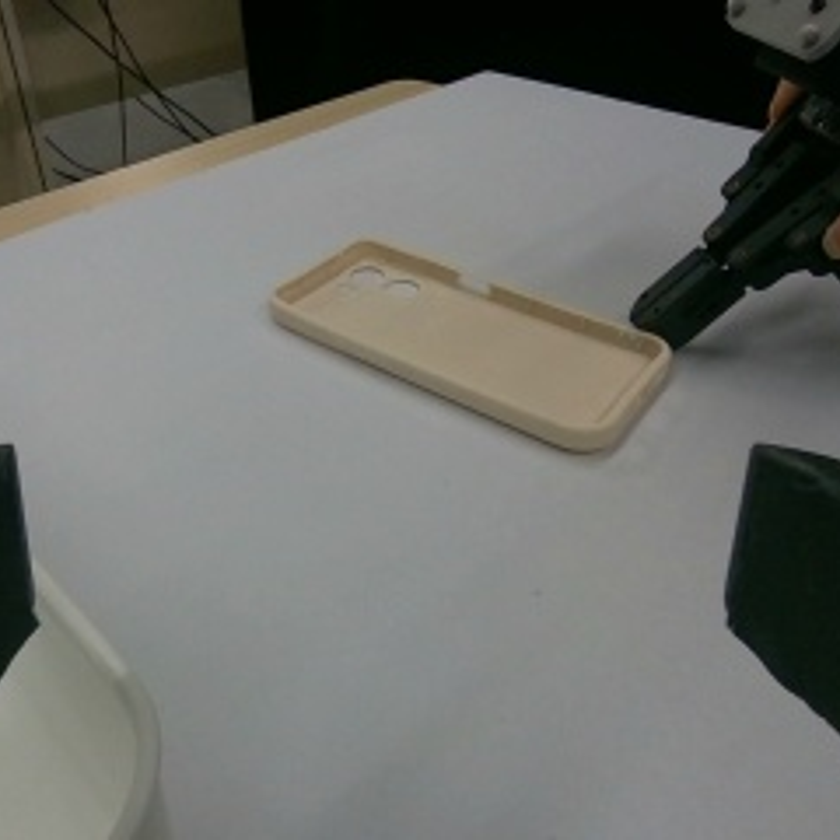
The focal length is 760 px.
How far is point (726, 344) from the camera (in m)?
0.34
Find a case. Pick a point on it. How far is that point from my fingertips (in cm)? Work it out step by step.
Where the fingertips would meet: at (385, 464), depth: about 11.2 cm
Case: at (470, 337), depth: about 34.4 cm
Ahead = object depth - fingertip depth = 34.4 - 11.2 = 23.2 cm
Right of the fingertips: about 6.1 cm
Down from the fingertips: about -4.4 cm
Distance = sqrt(ahead^2 + right^2 + down^2) = sqrt(23.2^2 + 6.1^2 + (-4.4)^2) = 24.4 cm
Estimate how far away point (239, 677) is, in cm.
21.2
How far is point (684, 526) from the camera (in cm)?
25.3
